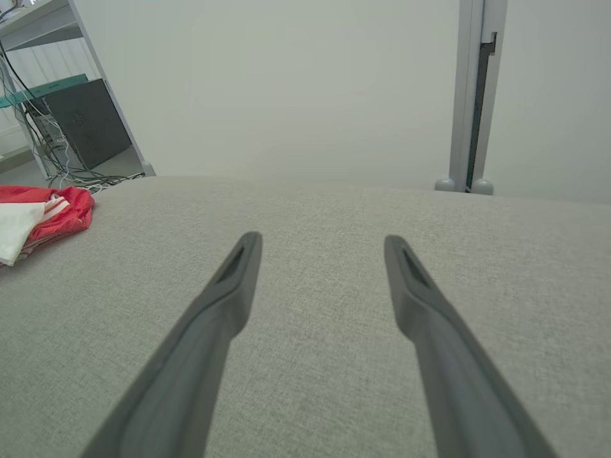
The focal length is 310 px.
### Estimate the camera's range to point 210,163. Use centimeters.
Its depth is about 95.4 centimeters.

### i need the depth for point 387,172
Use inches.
Looks like 26.8 inches.

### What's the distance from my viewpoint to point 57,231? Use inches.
Around 15.9 inches.

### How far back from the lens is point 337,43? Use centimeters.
58.6 centimeters or so.

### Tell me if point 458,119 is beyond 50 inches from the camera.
No

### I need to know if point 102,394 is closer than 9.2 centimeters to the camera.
No

